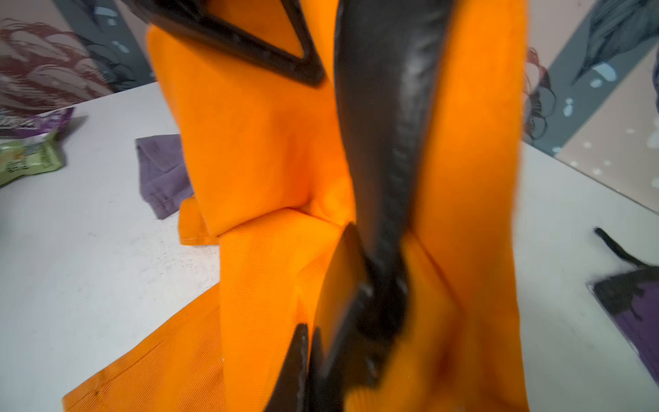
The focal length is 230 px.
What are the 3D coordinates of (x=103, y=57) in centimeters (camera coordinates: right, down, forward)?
(-44.2, -26.8, 45.3)

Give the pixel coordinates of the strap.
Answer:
(385,143)

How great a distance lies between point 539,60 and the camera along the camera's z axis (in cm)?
36.9

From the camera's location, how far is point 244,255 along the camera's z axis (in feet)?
0.612

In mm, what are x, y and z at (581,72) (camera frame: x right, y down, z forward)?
(376, -180, 340)

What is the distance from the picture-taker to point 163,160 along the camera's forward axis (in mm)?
315

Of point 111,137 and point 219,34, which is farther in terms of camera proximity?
point 111,137

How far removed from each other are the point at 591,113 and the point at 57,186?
76.8cm

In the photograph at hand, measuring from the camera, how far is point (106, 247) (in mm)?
259

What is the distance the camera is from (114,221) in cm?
27.9

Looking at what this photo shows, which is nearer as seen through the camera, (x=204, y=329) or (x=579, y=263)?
(x=204, y=329)

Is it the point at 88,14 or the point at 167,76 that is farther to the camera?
the point at 88,14

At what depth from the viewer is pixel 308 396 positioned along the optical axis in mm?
64

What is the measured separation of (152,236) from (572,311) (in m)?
0.458

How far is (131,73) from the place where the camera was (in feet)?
1.618

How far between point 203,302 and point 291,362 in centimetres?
19.0

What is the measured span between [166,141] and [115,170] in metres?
0.079

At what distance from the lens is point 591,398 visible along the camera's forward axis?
193 millimetres
